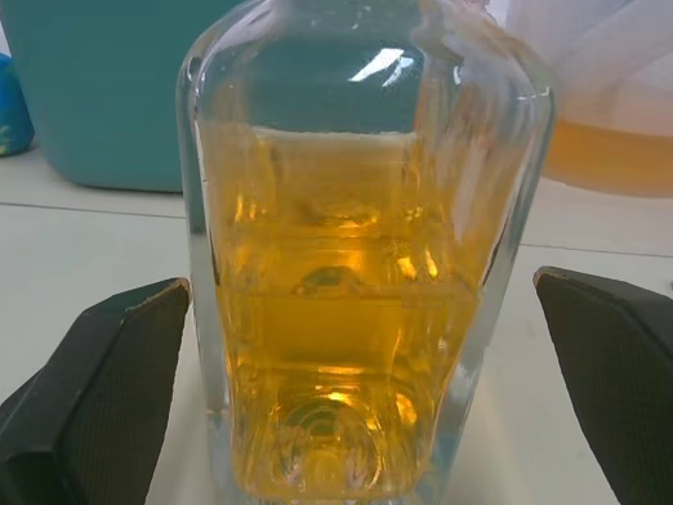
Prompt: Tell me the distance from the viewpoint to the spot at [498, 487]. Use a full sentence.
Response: In this image, the depth of the spot at [498, 487] is roughly 14.8cm.

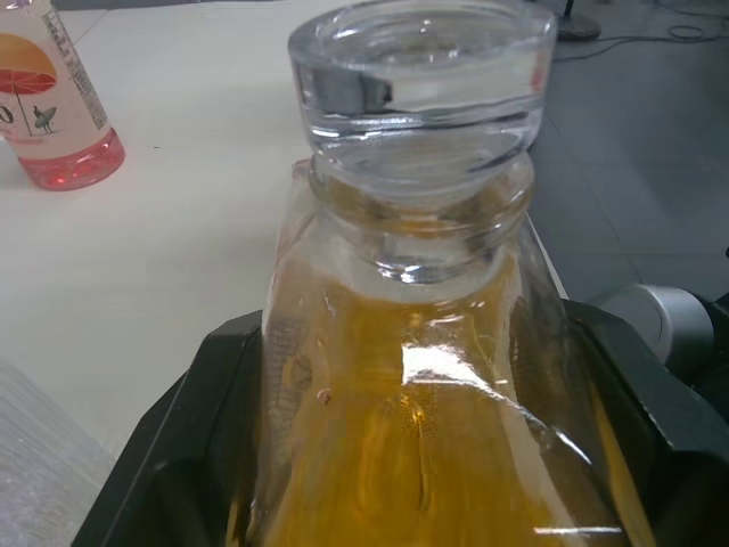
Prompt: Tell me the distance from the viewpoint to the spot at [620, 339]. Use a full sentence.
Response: In this image, the depth of the spot at [620, 339] is roughly 7.1cm.

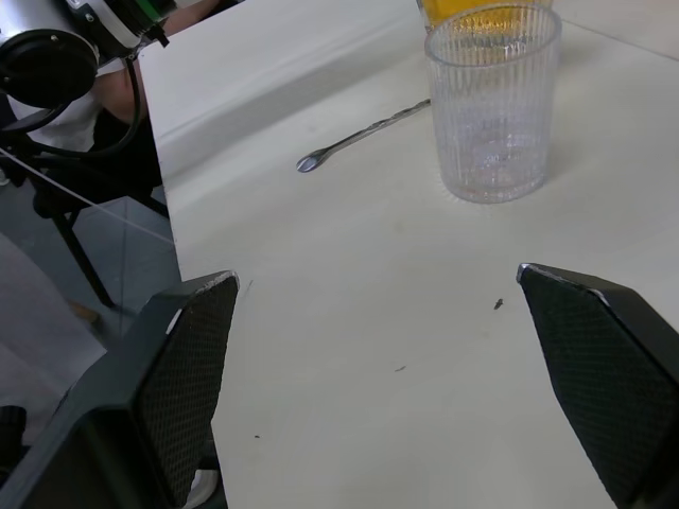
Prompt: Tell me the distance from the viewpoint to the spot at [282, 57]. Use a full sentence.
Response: In this image, the depth of the spot at [282, 57] is roughly 48.6cm.

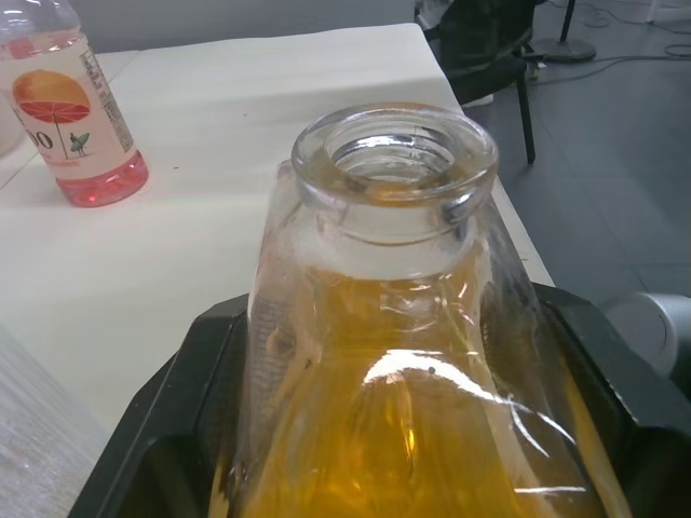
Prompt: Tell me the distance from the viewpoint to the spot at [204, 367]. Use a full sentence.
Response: In this image, the depth of the spot at [204, 367] is roughly 6.1cm.

